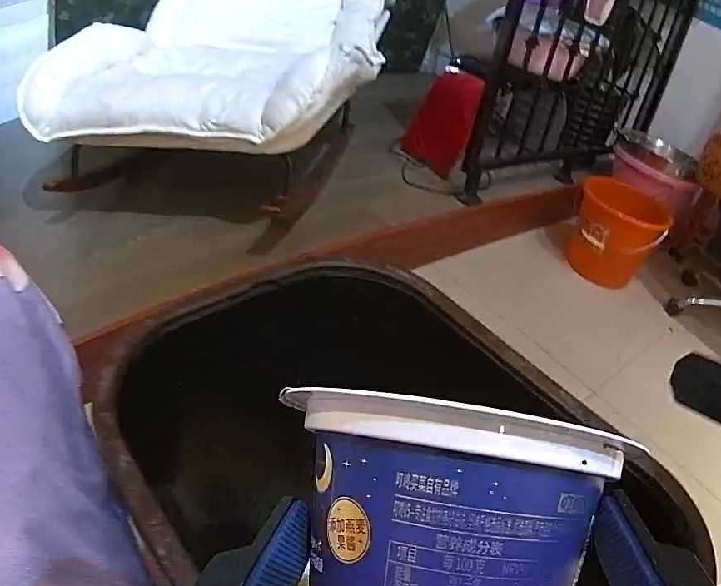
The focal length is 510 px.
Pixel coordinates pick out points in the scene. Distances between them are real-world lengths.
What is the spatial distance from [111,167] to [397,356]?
4.113 feet

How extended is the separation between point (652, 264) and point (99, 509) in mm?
1792

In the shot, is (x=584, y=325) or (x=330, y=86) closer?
(x=330, y=86)

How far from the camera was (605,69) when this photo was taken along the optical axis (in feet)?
4.71

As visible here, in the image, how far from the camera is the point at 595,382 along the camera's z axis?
1082 millimetres

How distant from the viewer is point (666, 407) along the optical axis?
1032mm

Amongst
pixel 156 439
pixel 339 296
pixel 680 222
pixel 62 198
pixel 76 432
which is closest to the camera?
pixel 76 432

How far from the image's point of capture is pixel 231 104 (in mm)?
941

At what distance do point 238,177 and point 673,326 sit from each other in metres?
1.32

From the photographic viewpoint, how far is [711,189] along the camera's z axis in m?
1.13

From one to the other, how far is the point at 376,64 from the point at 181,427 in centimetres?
128.2

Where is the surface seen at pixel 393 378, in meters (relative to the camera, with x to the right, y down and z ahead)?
(0.021, 0.056, 0.334)

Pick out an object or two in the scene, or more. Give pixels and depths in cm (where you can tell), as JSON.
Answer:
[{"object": "yogurt cup", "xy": [451, 542], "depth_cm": 8.3}, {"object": "bucket", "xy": [613, 229], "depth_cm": 128.7}, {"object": "trash bin", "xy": [634, 485]}, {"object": "rocking chair", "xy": [219, 51], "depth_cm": 127.4}]

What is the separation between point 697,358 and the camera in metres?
0.14

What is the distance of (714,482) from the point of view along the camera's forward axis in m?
0.86

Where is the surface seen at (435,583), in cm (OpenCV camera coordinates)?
(1.2, 5.3, 8.2)

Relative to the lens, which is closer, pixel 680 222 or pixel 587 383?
pixel 587 383

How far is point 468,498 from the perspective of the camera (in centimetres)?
8.4
